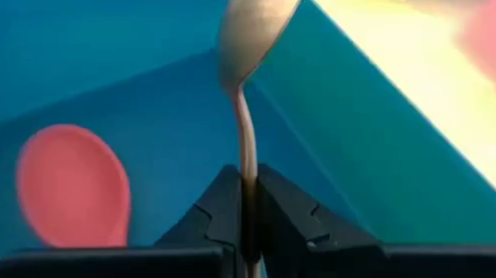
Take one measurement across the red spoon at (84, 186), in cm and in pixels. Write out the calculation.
Physical size ~ 4.8 cm
Edge pixels: (17, 186), (128, 186)
Apparent size = 128 - 17 = 111 px
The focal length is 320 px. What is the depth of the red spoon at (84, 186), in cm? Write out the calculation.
Distance = focal length * physical size / apparent size = 320 * 4.8 / 111 = 13.8 cm
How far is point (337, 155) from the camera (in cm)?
18.5
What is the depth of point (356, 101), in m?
0.169
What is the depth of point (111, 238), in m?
0.137
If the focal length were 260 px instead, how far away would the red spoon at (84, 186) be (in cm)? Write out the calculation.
Distance = focal length * physical size / apparent size = 260 * 4.8 / 111 = 11.2 cm
